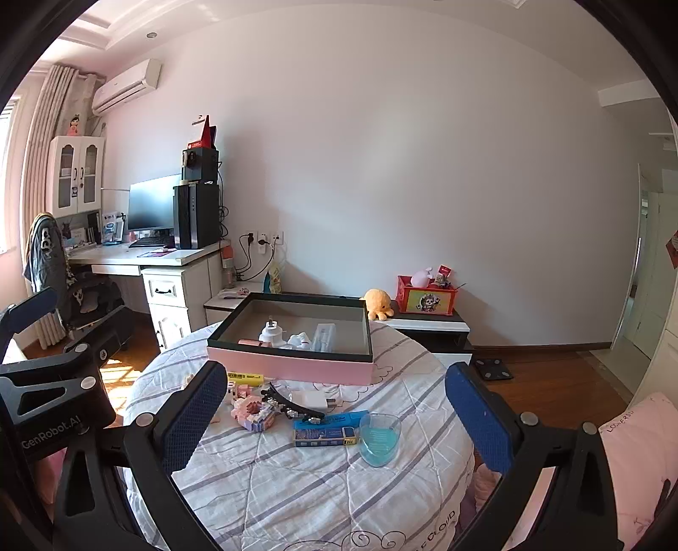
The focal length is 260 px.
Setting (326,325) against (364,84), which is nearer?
(326,325)

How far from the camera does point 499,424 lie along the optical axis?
6.2 cm

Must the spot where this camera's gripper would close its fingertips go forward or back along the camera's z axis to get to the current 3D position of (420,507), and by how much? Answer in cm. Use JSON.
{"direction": "forward", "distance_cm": 6.2}

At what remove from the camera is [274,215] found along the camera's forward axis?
4.994ft

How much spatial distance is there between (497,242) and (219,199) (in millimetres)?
1833

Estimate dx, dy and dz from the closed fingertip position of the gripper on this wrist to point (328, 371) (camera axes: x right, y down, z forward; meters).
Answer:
(-0.010, 0.091, 0.269)

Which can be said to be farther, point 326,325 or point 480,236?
point 480,236

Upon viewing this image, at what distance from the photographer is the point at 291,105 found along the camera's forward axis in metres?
1.300

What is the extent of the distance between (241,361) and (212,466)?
0.641ft

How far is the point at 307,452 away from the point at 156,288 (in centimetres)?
126.1

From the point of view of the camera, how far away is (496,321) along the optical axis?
5.337ft

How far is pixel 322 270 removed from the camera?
1608 millimetres

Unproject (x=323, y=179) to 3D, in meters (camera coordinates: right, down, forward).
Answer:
(-0.063, -0.654, 1.439)

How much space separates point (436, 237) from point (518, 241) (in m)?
0.644

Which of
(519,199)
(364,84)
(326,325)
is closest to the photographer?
(326,325)

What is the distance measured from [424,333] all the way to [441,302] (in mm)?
214

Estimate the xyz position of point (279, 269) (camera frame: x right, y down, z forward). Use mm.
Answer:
(-340, -133, 1622)

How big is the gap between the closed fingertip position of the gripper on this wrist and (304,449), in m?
0.218

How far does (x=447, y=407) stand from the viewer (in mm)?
344

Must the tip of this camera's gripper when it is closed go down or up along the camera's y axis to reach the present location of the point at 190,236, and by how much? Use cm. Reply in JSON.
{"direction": "up", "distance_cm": 33.3}

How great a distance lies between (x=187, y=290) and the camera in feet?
3.822

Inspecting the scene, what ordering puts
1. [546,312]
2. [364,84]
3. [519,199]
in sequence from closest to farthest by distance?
[364,84]
[519,199]
[546,312]

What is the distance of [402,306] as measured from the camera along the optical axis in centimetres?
143.0

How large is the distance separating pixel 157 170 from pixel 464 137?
213.4 centimetres

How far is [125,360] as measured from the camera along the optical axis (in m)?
1.340

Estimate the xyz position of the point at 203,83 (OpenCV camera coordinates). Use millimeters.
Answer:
(-928, -1474, 1244)

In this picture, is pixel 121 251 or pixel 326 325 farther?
pixel 121 251
